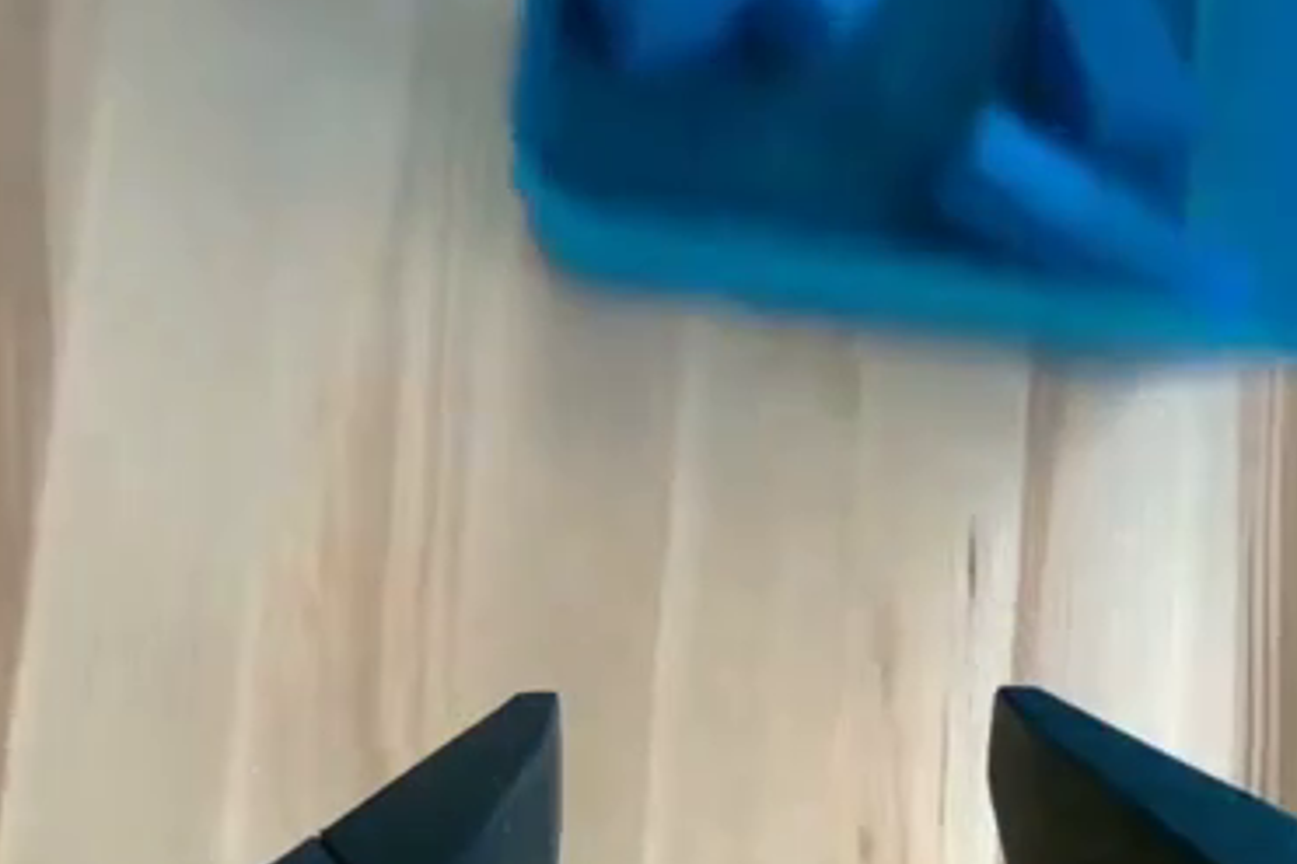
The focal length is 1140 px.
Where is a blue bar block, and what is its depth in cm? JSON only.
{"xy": [1029, 201], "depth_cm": 26.1}
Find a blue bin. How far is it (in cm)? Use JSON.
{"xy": [725, 176], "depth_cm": 27.1}
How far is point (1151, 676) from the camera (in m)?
0.29
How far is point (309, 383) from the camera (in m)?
0.25
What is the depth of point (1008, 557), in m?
0.28
